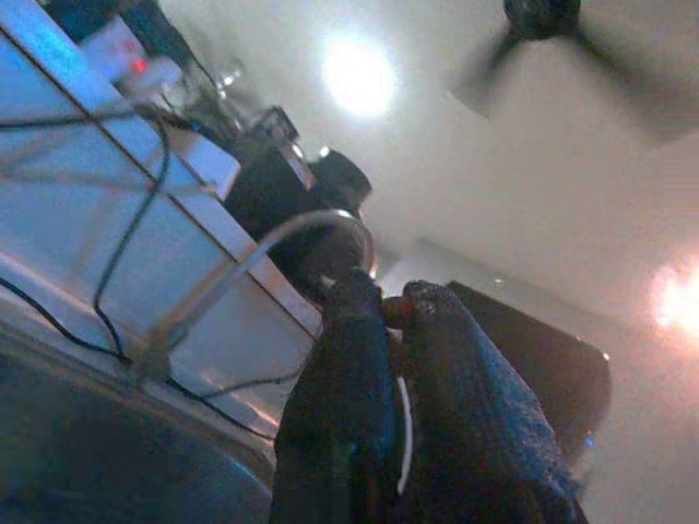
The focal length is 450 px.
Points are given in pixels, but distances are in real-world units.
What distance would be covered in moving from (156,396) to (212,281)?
0.170 metres

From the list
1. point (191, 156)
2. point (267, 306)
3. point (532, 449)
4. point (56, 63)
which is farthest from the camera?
point (267, 306)

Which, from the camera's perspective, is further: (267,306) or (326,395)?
(267,306)

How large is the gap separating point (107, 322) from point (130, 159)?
0.192 m

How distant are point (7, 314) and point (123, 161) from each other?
20.0 cm

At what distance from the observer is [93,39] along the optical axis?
498 millimetres

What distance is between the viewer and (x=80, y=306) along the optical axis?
20.40 inches

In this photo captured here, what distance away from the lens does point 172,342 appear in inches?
22.33

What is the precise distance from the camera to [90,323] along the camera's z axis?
0.529 meters

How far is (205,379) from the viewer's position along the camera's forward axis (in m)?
0.676

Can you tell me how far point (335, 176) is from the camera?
2.920ft

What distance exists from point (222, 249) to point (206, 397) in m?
0.242

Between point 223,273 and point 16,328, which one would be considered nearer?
point 16,328

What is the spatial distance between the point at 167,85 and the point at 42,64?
125 mm

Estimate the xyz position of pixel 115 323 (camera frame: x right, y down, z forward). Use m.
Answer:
(-0.302, 0.079, 0.551)

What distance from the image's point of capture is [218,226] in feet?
1.902

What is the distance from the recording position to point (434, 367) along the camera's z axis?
70 millimetres

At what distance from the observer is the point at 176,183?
1.712 ft

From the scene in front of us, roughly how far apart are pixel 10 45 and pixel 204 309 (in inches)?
13.02

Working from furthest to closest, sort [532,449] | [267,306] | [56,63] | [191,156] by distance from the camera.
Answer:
[267,306]
[191,156]
[56,63]
[532,449]

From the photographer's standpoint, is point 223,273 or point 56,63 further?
point 223,273

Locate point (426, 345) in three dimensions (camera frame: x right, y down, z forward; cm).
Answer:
(1.2, 1.5, 7.6)

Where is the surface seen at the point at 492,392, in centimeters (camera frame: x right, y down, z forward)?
(2.0, 1.9, 6.3)
